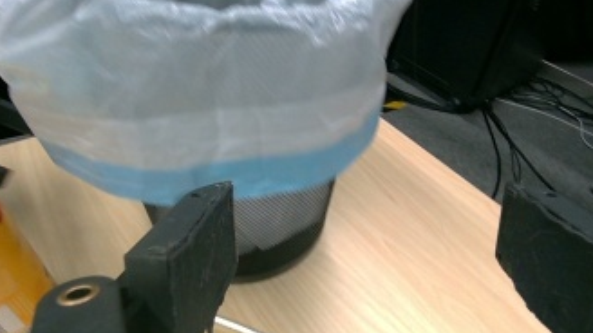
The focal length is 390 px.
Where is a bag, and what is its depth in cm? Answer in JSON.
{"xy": [192, 71], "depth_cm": 19.2}
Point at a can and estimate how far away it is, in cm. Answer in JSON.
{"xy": [0, 281], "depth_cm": 26.5}
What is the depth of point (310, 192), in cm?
36.1
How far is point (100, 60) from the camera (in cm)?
18.8
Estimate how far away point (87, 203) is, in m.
0.436
